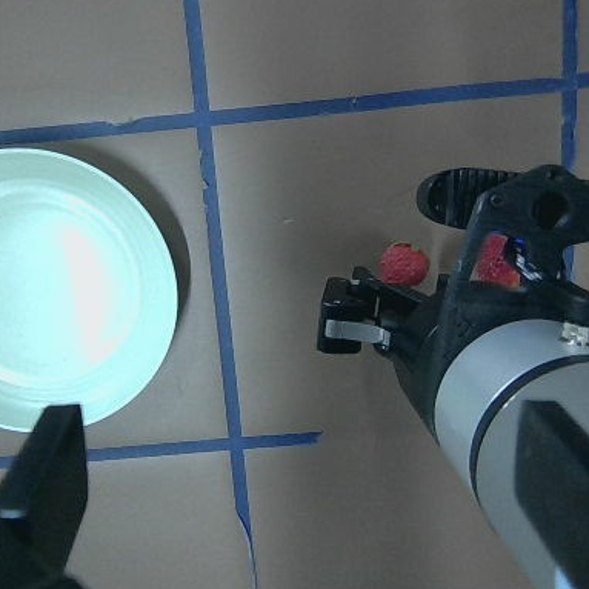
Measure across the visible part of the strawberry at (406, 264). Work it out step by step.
Physical size ≈ 3.1 cm
Opposite edges: (380, 264), (428, 264)
Apparent size = 428 - 380 = 48 px
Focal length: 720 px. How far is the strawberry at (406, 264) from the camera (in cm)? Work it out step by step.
Depth = focal length × physical size / apparent size = 720 × 3.1 / 48 = 46.5 cm
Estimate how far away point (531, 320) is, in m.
0.280
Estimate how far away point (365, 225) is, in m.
0.488
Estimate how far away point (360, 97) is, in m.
0.469
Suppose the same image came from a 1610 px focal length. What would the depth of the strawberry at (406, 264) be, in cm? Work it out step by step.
Depth = focal length × physical size / apparent size = 1610 × 3.1 / 48 = 104.0 cm
